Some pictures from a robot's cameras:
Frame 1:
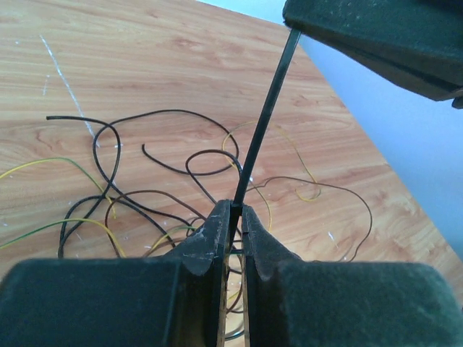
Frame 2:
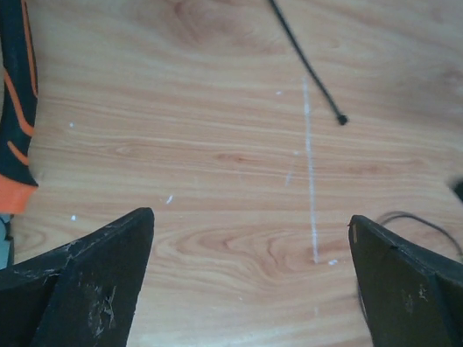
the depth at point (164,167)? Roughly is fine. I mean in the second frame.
That's 0.25 m.
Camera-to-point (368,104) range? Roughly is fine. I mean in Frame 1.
I'd say 0.67 m.
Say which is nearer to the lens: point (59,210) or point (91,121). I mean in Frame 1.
Point (59,210) is closer to the camera.
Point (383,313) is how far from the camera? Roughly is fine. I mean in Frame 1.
Around 0.03 m.
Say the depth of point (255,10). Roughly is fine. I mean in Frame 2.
Its depth is about 0.28 m.
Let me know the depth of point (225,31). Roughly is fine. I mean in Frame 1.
About 0.56 m.
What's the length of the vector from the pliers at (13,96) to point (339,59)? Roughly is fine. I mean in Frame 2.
approx 0.26 m
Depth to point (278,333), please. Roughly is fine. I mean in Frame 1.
I'd say 0.03 m.
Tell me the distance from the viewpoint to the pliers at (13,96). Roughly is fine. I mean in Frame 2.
Maybe 0.20 m.
